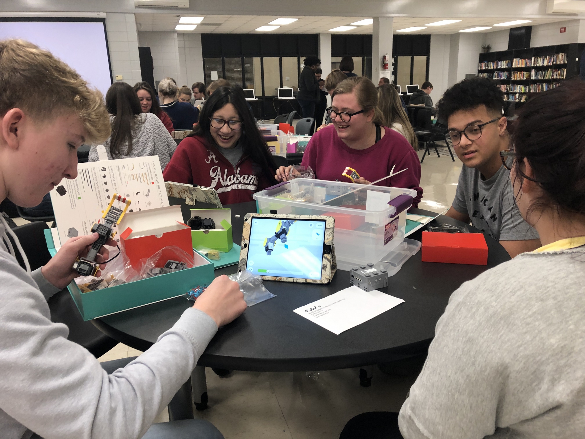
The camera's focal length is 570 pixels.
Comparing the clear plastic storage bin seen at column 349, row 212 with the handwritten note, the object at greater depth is the clear plastic storage bin.
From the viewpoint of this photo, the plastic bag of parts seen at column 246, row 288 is 1.28 m away.
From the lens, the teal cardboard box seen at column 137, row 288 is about 1.19 m away.
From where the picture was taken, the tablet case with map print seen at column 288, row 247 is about 1.36 m away.
